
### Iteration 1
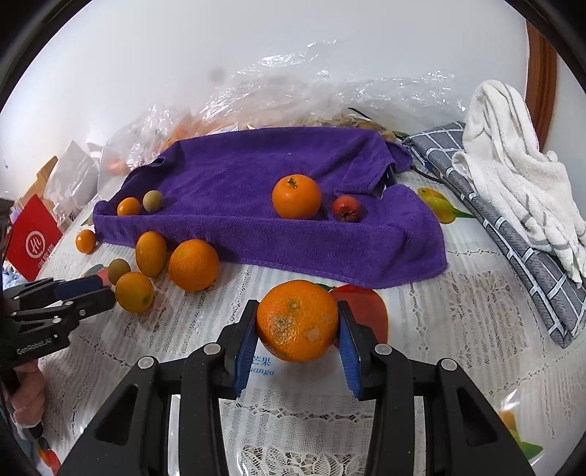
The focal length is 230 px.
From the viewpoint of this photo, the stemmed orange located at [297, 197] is 174 mm away.

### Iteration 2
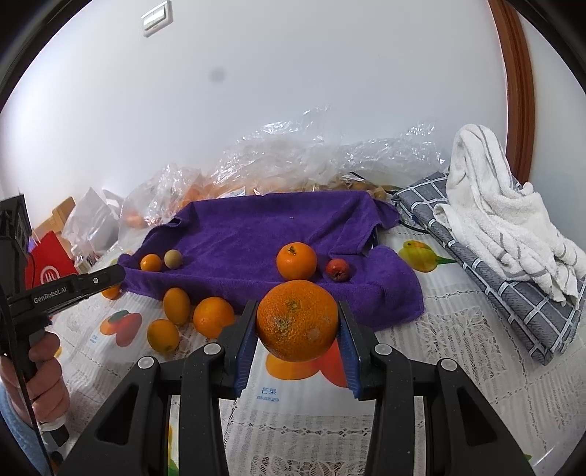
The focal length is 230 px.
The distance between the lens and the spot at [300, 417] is 126 mm.
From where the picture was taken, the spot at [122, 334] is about 197 mm away.
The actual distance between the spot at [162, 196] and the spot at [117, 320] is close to 285 mm.

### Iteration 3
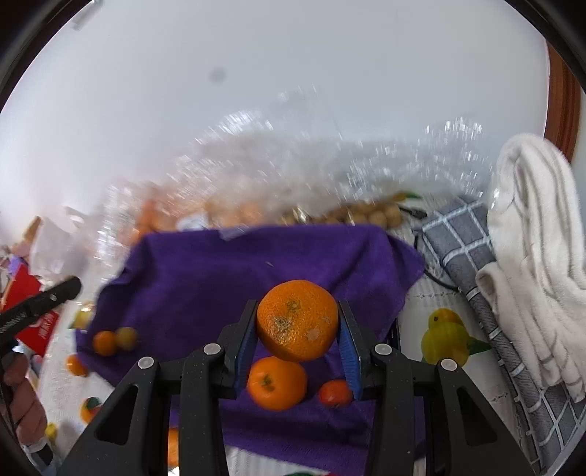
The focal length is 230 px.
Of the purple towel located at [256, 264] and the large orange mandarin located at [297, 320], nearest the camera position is the large orange mandarin.
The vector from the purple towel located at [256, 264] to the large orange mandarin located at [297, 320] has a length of 163 mm.
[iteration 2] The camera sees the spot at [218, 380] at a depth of 65 mm.
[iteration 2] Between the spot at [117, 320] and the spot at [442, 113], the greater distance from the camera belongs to the spot at [442, 113].
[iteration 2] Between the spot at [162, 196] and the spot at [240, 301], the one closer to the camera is the spot at [240, 301].
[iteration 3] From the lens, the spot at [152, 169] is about 328 mm away.
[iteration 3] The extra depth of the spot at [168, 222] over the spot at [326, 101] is 51 mm.
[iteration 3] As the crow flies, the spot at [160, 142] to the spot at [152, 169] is 59 mm.
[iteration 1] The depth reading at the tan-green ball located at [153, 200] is 223 mm.
